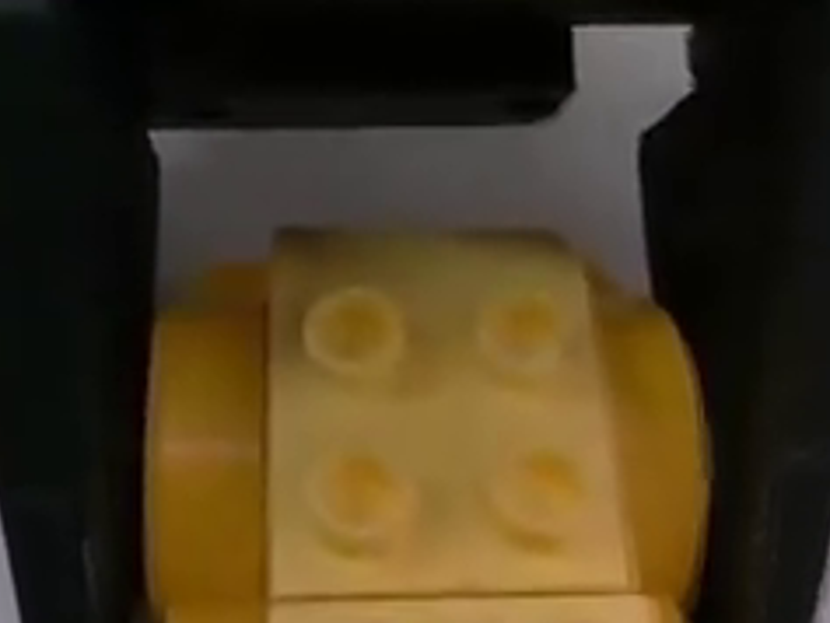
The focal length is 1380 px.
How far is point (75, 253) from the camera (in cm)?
11.4
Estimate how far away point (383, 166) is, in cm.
19.7
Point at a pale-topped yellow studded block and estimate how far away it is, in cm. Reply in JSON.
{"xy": [439, 428], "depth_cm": 12.8}
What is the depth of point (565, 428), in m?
0.129
